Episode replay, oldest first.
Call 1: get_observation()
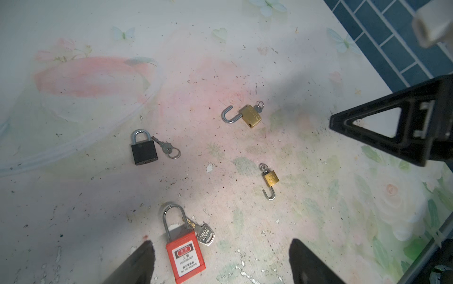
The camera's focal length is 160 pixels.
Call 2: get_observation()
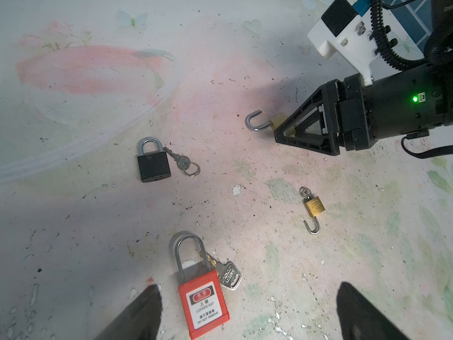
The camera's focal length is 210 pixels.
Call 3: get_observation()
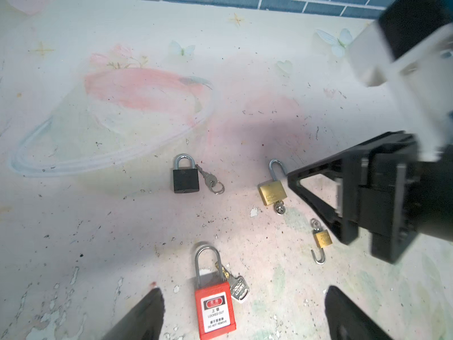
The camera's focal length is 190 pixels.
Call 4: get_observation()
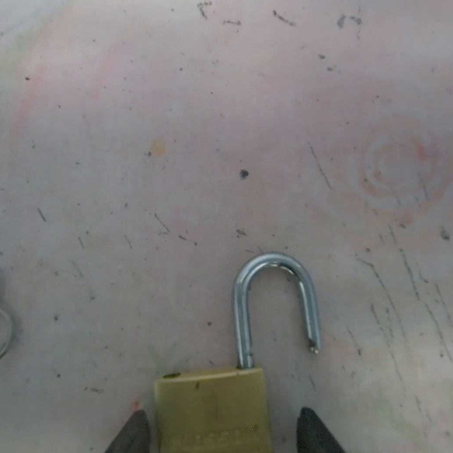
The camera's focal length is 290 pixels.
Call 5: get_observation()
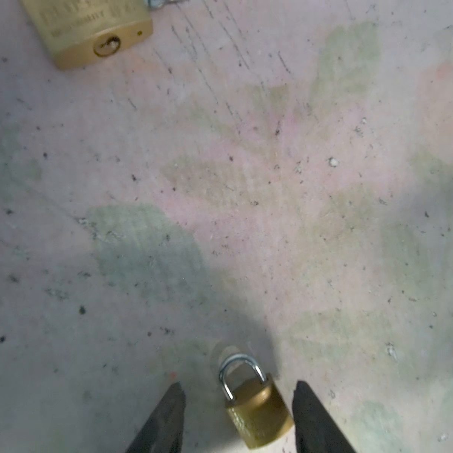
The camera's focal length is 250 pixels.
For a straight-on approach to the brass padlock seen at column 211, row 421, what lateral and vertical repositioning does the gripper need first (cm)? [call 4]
0.2 centimeters left, 0.4 centimeters up.
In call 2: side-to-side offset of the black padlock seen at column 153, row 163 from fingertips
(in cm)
10.6 centimeters left.
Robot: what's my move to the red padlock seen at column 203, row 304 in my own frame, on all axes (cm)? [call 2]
4.1 centimeters left, 10.5 centimeters down, 6.4 centimeters forward.
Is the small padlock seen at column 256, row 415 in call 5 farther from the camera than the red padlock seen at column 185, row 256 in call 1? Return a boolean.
False
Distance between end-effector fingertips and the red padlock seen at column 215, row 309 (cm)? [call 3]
13.6 centimeters.
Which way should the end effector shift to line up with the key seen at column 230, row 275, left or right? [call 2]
Left.
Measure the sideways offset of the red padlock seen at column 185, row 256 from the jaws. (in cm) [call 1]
4.3 centimeters left.
